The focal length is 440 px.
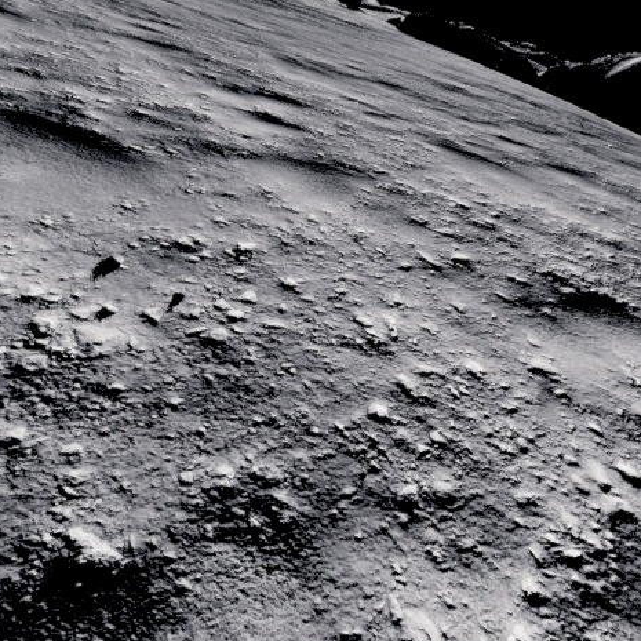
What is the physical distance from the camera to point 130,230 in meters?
2.13

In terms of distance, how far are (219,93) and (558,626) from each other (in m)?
4.95

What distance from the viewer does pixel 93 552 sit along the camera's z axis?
3.54ft

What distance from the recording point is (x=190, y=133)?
3380 mm

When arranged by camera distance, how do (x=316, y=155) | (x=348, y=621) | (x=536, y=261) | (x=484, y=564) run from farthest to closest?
(x=316, y=155)
(x=536, y=261)
(x=484, y=564)
(x=348, y=621)

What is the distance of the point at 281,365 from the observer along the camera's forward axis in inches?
64.3

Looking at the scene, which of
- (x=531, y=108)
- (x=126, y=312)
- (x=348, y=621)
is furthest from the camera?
(x=531, y=108)

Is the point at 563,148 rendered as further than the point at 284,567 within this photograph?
Yes

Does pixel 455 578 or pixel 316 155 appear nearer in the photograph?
pixel 455 578

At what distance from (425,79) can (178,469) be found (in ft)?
36.8

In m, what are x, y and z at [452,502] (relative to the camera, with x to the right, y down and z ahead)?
(0.40, 0.53, 1.33)

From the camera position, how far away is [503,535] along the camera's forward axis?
50.2 inches

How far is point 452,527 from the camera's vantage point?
127 centimetres

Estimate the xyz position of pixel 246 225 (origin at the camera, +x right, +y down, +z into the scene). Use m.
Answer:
(-0.39, -0.52, 2.41)

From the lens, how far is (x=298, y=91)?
220 inches

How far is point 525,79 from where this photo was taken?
27113mm

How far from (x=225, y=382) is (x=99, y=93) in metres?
3.31

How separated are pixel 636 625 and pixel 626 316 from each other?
6.29ft

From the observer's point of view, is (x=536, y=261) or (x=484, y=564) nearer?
(x=484, y=564)

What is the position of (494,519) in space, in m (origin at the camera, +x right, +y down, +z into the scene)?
(0.52, 0.58, 1.31)

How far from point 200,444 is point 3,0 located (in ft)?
23.8

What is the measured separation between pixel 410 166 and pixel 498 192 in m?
0.90

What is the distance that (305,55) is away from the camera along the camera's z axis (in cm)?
860
